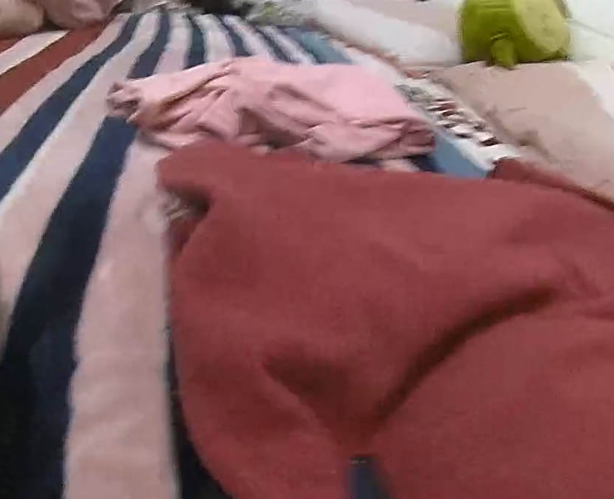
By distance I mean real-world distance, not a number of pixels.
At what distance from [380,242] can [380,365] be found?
0.06 metres

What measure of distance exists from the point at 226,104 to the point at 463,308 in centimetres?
24.6

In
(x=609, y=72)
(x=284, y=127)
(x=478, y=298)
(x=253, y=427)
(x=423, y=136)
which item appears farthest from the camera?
(x=609, y=72)

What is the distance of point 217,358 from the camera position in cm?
12.6

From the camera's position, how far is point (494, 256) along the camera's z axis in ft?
0.64

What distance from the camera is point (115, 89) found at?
0.39m

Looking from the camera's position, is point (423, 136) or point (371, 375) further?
point (423, 136)

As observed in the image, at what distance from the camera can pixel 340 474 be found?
0.336 feet

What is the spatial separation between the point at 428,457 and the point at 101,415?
0.11 m

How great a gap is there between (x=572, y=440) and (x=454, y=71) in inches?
29.97

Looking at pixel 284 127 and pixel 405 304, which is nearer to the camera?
pixel 405 304

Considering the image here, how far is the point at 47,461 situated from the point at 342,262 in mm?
122

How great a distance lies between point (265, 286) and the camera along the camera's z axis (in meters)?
0.15

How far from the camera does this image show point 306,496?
94 millimetres

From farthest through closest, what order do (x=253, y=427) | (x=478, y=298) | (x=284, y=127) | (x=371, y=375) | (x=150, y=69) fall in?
(x=150, y=69), (x=284, y=127), (x=478, y=298), (x=371, y=375), (x=253, y=427)

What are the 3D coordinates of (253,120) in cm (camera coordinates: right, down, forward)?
(-4.0, -10.2, 34.5)

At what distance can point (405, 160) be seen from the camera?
1.323 ft

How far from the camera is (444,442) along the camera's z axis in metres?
0.13

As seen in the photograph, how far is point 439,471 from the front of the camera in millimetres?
121

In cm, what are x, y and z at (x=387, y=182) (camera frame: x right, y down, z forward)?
(4.1, -3.6, 23.3)

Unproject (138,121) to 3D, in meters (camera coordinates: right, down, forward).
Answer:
(-0.123, -0.101, 0.317)

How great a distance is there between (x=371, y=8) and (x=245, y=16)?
33.8 cm

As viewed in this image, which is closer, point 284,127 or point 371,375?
point 371,375
